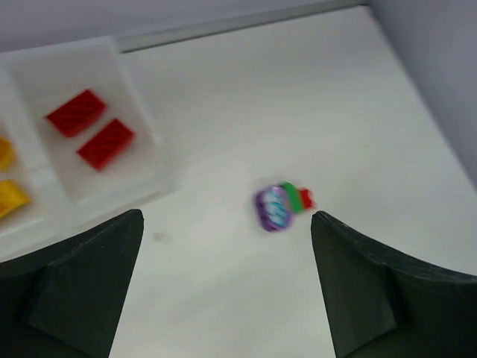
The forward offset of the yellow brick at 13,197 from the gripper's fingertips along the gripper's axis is 3.8 in.
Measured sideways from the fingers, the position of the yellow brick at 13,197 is 8.9 in left.
